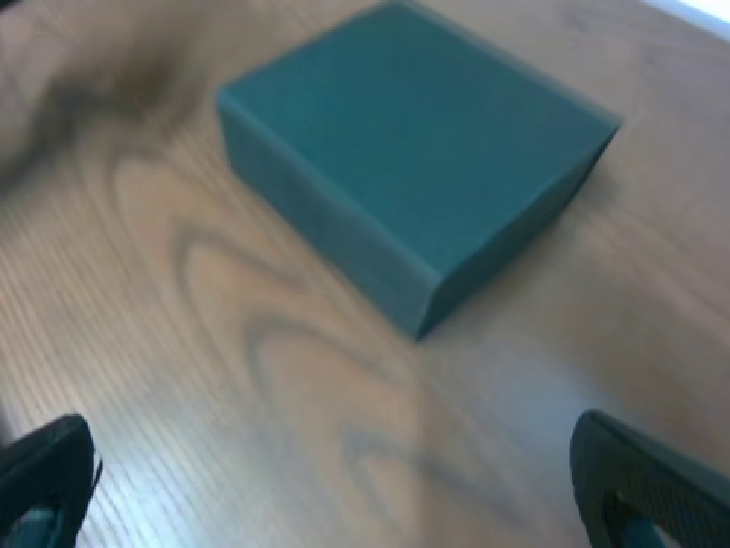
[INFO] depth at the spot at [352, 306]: 13 inches
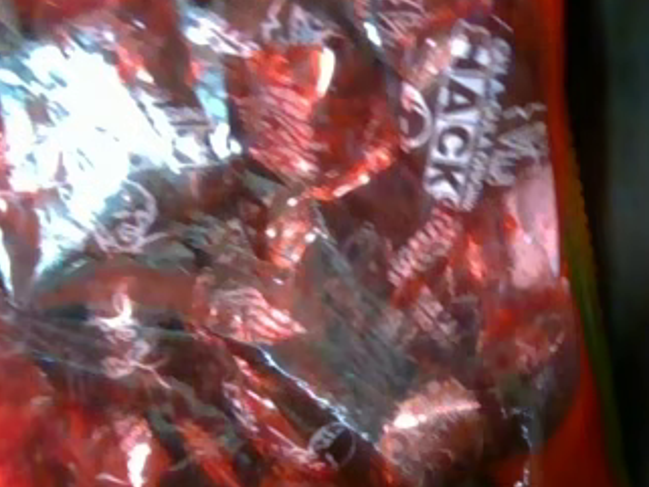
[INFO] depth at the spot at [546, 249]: 3 inches
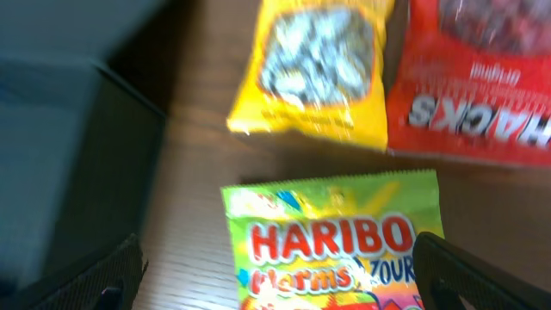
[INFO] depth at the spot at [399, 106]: 8 inches
